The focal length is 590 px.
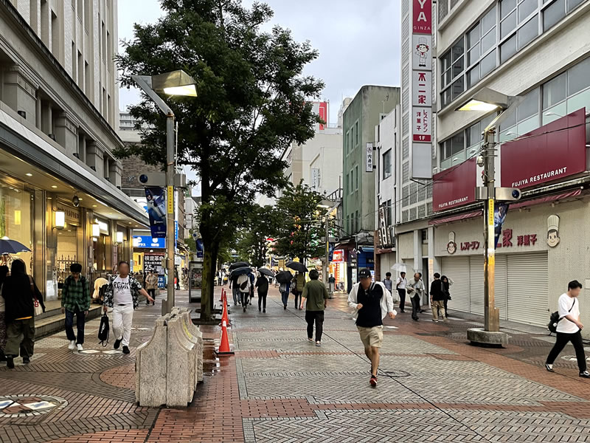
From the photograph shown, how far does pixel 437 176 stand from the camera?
25.4 metres

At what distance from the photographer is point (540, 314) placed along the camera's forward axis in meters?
18.0

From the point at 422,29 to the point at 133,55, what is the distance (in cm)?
1255

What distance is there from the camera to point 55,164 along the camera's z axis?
14891 mm

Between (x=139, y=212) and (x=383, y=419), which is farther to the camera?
(x=139, y=212)

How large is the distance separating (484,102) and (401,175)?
19.1 meters

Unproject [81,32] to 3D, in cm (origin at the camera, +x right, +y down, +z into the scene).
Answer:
(-901, -798, 2475)

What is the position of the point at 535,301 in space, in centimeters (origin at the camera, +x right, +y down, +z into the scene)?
(752, 251, 1838)

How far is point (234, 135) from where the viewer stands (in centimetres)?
1970

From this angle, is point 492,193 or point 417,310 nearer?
point 492,193

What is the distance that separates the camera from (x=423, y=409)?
7.47 meters

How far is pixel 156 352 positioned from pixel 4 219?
35.3ft

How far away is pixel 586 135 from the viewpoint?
14656 millimetres

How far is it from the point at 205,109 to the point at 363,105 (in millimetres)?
25488

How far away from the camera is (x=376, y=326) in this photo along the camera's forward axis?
9.22 metres

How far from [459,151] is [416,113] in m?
2.42

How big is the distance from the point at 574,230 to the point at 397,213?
17080mm

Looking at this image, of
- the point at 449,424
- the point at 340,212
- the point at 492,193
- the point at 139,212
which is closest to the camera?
the point at 449,424

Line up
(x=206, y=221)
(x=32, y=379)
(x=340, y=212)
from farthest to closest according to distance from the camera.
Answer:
(x=340, y=212) → (x=206, y=221) → (x=32, y=379)

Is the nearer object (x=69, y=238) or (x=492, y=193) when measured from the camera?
(x=492, y=193)

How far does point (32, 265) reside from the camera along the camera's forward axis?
18.2 meters

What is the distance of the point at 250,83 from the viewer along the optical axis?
18.7 m

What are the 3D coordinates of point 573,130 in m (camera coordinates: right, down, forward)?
(7.03, -2.30, 14.80)
